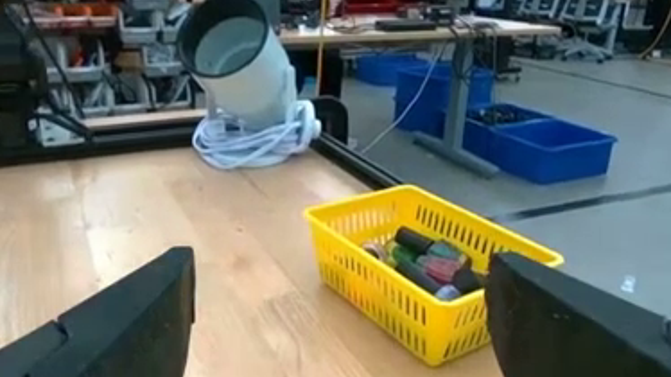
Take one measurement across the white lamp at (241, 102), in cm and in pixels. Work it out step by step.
Physical size ~ 19.8 cm
Opposite edges: (194, 9), (272, 163)
Apparent size = sqrt((272 - 194)**2 + (163 - 9)**2) = 173 px
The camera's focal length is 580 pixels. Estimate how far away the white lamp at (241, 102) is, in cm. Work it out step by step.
Distance = focal length * physical size / apparent size = 580 * 19.8 / 173 = 66.4 cm
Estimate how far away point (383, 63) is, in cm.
367.7
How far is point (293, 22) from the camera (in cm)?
248.2
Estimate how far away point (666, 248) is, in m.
2.20
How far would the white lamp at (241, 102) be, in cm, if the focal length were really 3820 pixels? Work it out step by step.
Distance = focal length * physical size / apparent size = 3820 * 19.8 / 173 = 437.2 cm
